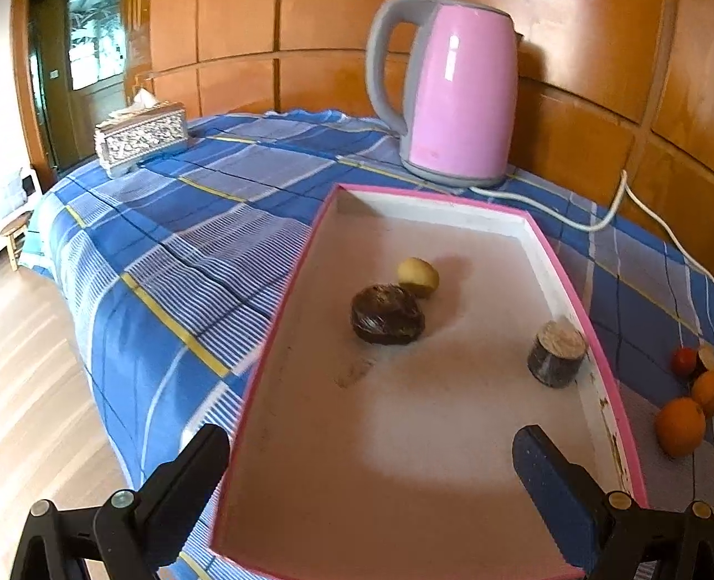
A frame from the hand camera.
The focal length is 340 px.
What's the distance from my viewpoint to the spot at pixel (x=468, y=331)? Roughly is fine.
=> 21 centimetres.
Depth to the spot at pixel (x=485, y=332), please. Roughly is fine.
=> 21 centimetres.
How far would I have to move to get from the spot at pixel (x=599, y=426) to the spot at pixel (x=456, y=472) in a straight line? Roughly is fine.
=> 9 centimetres.
is the spot at pixel (x=456, y=472) behind the spot at pixel (x=569, y=230) depth-wise
Answer yes or no.
=> No.
how far away is the spot at pixel (x=615, y=388) from the spot at pixel (x=569, y=230)
Roughly is fine.
=> 26 centimetres.
Quick one: depth of the spot at pixel (x=599, y=426)? Roughly is fine.
=> 15 centimetres.
Where along the depth axis is the spot at pixel (x=504, y=233), counting from the camera? Roughly is fine.
=> 31 centimetres.
What's the depth of the spot at pixel (x=615, y=388) in this frame? Roughly is fine.
=> 15 centimetres.
